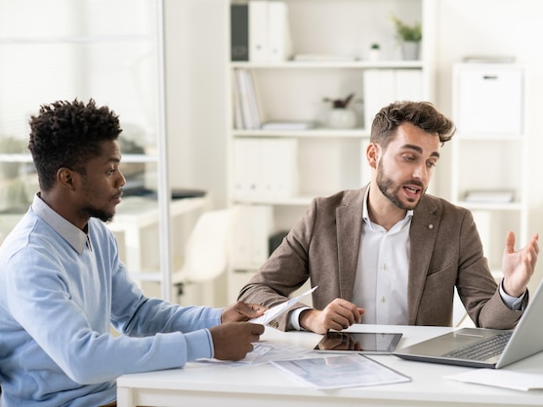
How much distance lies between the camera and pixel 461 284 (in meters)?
2.36

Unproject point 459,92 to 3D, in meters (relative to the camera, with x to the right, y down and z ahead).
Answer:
(0.92, -0.54, 4.17)

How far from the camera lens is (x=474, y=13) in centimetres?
439

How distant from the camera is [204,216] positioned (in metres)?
4.18

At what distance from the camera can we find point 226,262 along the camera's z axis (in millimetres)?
4214

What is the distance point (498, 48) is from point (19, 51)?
7.71ft

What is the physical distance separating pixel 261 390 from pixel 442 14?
3.20m

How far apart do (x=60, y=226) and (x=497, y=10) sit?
312cm

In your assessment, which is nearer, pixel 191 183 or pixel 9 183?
pixel 9 183

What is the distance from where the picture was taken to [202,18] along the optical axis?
186 inches

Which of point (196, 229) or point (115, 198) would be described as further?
point (196, 229)

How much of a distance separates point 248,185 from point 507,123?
1.35m

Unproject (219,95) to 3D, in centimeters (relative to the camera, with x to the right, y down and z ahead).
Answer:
(-29, -60, 475)

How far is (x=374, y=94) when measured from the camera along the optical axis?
14.1 feet

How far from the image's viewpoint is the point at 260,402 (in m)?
1.67

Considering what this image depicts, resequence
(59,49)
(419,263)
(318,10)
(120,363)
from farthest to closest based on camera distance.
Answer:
(318,10)
(59,49)
(419,263)
(120,363)

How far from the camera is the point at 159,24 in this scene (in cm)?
360

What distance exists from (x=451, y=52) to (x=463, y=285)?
2332mm

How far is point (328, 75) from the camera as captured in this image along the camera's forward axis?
4.58m

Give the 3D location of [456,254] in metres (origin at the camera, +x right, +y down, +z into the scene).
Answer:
(0.51, 0.14, 2.34)

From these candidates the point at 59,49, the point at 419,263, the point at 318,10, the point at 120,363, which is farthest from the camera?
the point at 318,10

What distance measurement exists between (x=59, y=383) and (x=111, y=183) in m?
0.45

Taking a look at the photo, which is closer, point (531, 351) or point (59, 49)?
point (531, 351)
